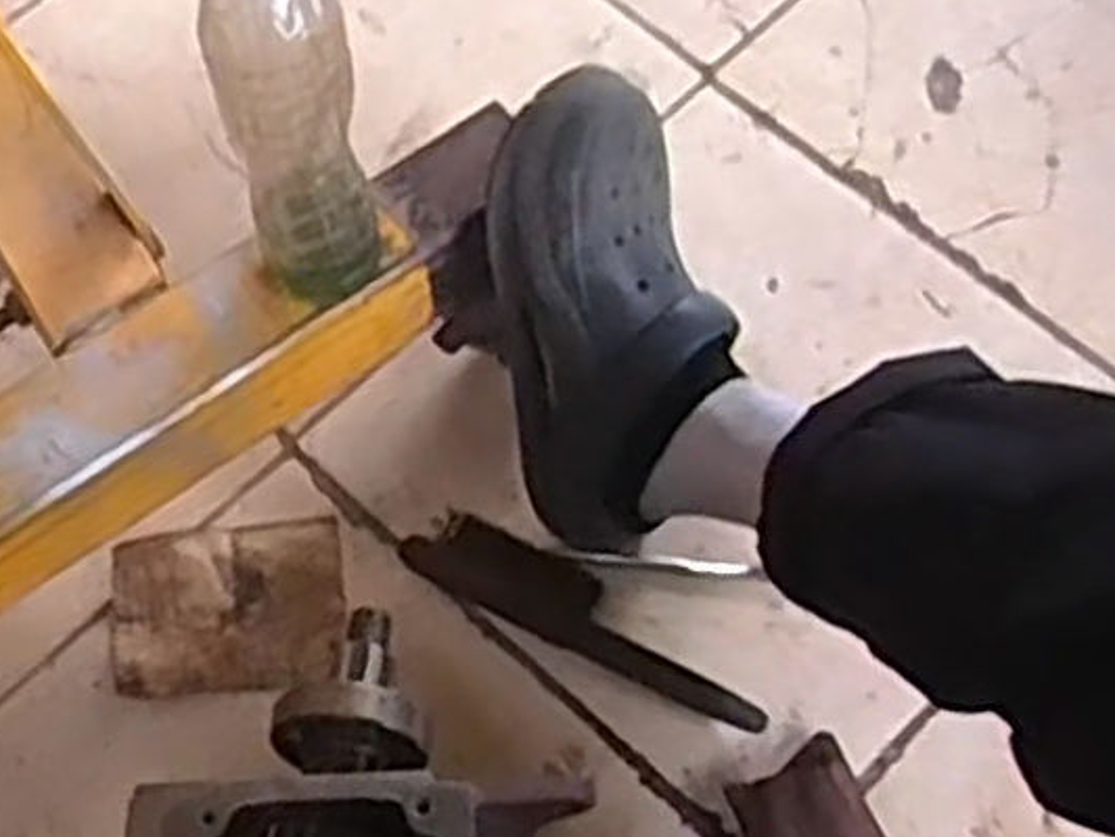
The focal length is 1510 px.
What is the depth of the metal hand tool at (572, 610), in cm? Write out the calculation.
Opposite edges: (397, 541), (768, 718)
True size across the view ≈ 24.2 cm
Size in pixels = sqrt((768 - 397)^2 + (718 - 541)^2) = 411 px
Distance = focal length * true size / size in pixels = 1510 * 24.2 / 411 = 88.9 cm
